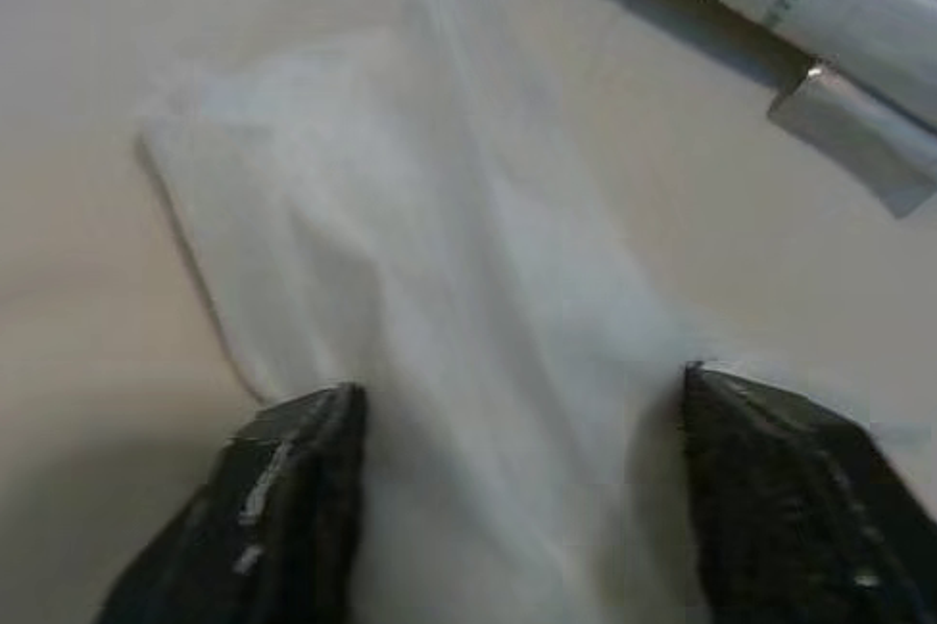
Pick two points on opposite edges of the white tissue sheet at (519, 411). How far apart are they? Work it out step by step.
Actual span ≈ 4.6 cm
Endpoints: (367, 476), (684, 341)
Span in the image = √((684 - 367)² + (476 - 341)²) = 345 px
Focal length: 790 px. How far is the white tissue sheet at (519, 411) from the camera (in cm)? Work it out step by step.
Depth = focal length · actual span / span in the image = 790 · 4.6 / 345 = 10.5 cm
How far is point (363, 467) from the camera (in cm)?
9.4
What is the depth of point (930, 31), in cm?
11.4
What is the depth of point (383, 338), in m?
0.099
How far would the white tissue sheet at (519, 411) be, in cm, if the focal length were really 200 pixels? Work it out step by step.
Depth = focal length · actual span / span in the image = 200 · 4.6 / 345 = 2.7 cm
